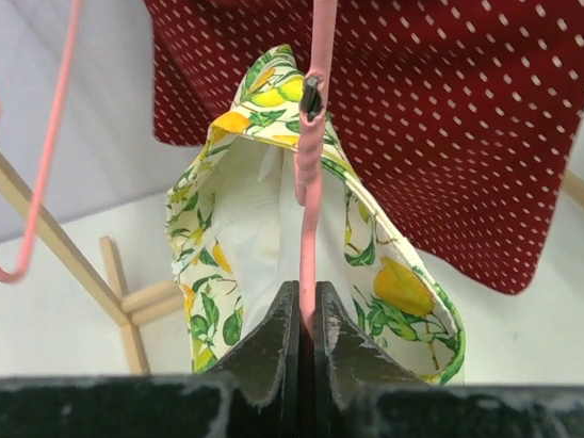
What's the depth of the point at (149, 224) in this frame? Answer in cm. Answer in a sentence. Its depth is about 65.7 centimeters.
I'm trying to tell which is farther from the camera, the point at (196, 176) or the point at (379, 250). Answer in a sentence. I think the point at (196, 176).
what is distance of the point at (378, 330) to the camera
Answer in cm. Tell me briefly. About 15.8 centimeters.
Can you tell me which is farther away, the point at (266, 326) or the point at (103, 264)? Answer in a sentence. The point at (103, 264) sits farther back.
From where this photo was taken, how far away is the point at (289, 351)? Answer in cm. Tell me briefly. 8.9 centimeters, roughly.
